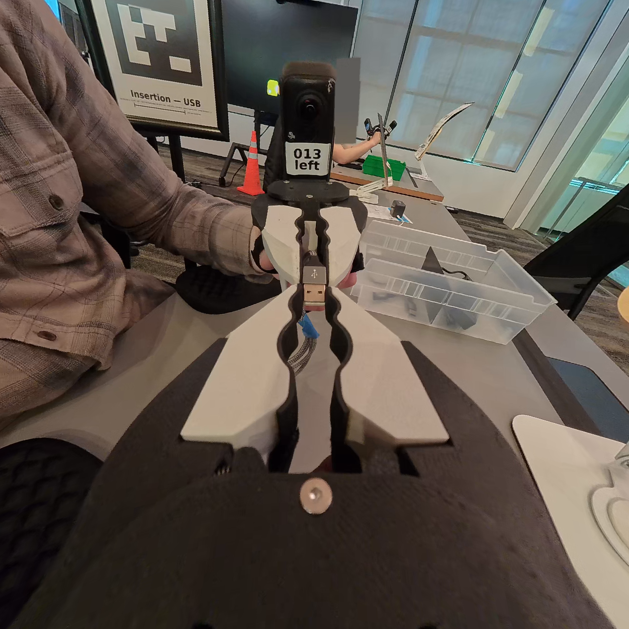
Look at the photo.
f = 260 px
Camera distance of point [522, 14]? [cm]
I'd estimate 335.2 cm.
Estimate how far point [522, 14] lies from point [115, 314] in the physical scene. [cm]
About 566.7 cm, straight-line.
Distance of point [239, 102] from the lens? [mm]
The depth is 3174 mm.
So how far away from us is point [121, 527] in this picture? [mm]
49 mm, roughly.
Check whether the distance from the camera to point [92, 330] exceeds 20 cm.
Yes.
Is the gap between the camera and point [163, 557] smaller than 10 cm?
Yes.
